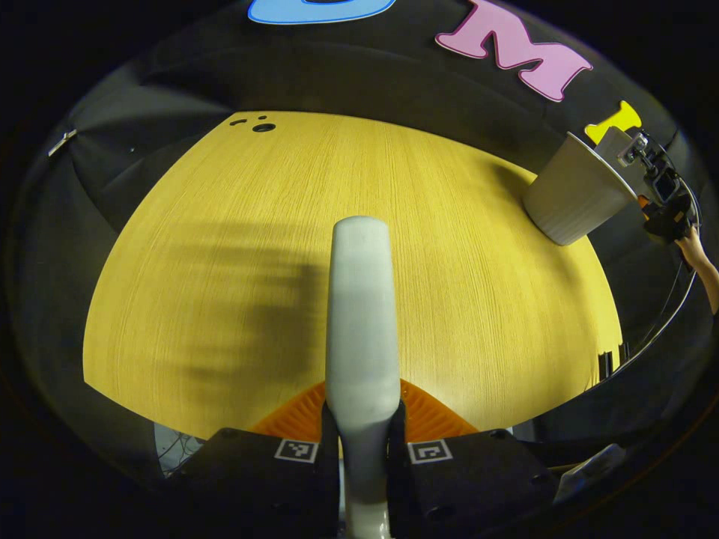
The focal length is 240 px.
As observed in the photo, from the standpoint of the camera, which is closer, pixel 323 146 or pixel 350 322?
pixel 350 322

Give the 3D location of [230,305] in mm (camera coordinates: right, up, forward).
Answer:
(-139, -44, 228)

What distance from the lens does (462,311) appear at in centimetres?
27.8

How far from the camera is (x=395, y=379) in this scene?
10.2 centimetres

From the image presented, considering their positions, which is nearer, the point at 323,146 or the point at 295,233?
the point at 295,233

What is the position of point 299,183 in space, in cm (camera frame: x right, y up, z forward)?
(-9.2, 15.1, 34.1)

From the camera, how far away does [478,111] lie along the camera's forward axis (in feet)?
1.376

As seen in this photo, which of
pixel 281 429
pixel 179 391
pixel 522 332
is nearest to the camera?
pixel 281 429

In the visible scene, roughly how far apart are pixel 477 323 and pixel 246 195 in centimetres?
37.8

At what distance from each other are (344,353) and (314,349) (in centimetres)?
13.3

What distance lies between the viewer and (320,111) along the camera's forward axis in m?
0.488

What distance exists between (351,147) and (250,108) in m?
0.352

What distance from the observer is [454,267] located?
311 mm

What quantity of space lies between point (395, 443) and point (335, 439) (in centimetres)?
2.5

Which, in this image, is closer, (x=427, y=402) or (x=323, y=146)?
(x=427, y=402)

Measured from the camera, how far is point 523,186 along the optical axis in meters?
0.516

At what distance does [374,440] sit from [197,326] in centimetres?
21.9

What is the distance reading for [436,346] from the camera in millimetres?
249

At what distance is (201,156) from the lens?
0.342m

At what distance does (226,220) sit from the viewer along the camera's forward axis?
281 millimetres

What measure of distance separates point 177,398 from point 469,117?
2.675 ft

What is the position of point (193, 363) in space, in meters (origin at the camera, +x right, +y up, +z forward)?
(-0.171, -0.109, 0.185)

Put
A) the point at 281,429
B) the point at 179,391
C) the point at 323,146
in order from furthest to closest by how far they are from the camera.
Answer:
the point at 323,146, the point at 179,391, the point at 281,429
